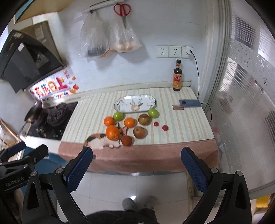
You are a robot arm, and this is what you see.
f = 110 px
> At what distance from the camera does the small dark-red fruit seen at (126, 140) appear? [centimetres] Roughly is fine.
~51 cm
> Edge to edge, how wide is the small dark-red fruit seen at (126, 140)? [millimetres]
~55 mm
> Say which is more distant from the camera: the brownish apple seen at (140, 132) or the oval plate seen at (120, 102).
The oval plate
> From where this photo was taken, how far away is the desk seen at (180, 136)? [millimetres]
~530 mm
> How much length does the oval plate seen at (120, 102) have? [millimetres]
~286 mm
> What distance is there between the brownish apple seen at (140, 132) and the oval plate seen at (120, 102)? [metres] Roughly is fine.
~0.32 m
